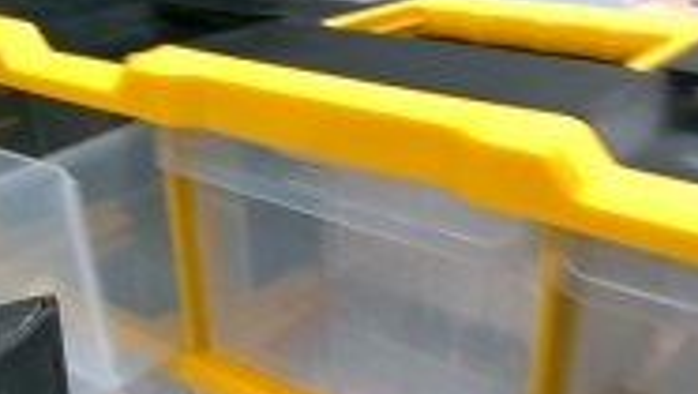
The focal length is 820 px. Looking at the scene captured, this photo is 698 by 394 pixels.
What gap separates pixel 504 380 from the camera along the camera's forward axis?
7.67 inches

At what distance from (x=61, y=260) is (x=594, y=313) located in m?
0.138

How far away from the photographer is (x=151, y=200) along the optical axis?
0.238m

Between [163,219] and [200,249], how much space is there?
1.5 cm

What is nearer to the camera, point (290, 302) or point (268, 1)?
point (290, 302)

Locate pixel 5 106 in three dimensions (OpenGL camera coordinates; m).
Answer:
(-0.129, 0.033, -0.314)

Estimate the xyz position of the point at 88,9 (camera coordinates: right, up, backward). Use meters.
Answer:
(-0.090, 0.064, -0.291)

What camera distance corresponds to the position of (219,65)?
8.49 inches

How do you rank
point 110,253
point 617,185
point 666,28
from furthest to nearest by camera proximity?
point 666,28, point 110,253, point 617,185

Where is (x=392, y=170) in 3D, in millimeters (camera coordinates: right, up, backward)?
(10, 5, -184)

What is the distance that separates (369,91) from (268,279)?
70 mm

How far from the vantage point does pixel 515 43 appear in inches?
11.49

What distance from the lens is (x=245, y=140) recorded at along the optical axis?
0.215 meters

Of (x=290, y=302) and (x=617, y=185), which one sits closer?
(x=617, y=185)

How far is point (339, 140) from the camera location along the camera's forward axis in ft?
0.629

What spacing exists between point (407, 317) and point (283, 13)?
0.393ft

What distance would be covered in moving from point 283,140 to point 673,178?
0.091 m

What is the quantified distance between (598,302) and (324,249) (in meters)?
0.077

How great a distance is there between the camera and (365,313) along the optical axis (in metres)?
0.217

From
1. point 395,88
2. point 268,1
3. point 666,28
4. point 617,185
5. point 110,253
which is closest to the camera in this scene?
point 617,185

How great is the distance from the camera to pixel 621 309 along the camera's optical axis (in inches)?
6.53

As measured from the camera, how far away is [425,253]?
7.74 inches
